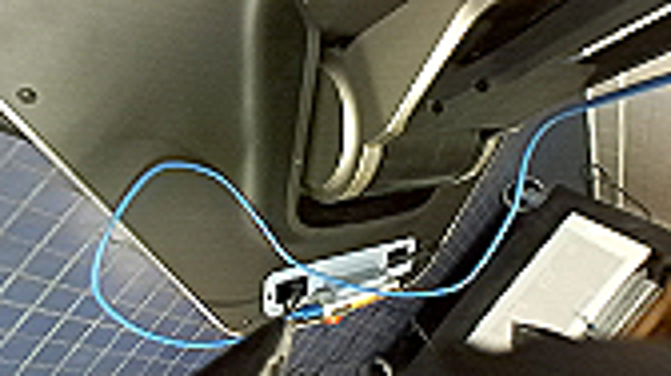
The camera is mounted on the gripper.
From where the picture was taken, the surface at (517, 306) is about 107.8 cm away.
From where the picture was taken, the surface at (353, 274) is about 43.5 cm away.
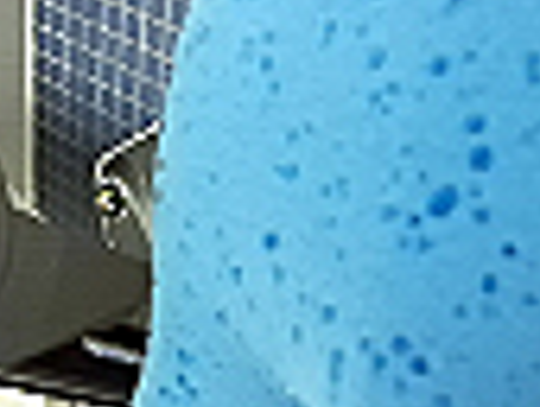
From where the picture was taken, the surface at (98, 92) is about 108.7 cm away.
From where the picture was taken, the surface at (85, 117) is about 113.5 cm away.
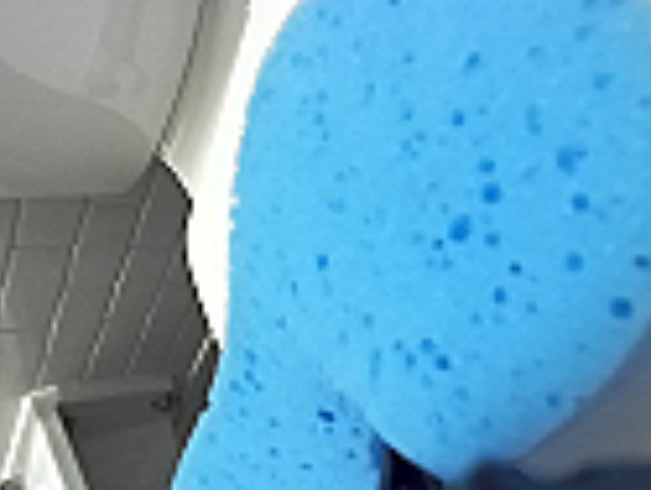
From where the picture was taken, the surface at (153, 284) is about 80.4 cm away.
From where the picture was taken, the surface at (148, 91) is about 40.5 cm away.
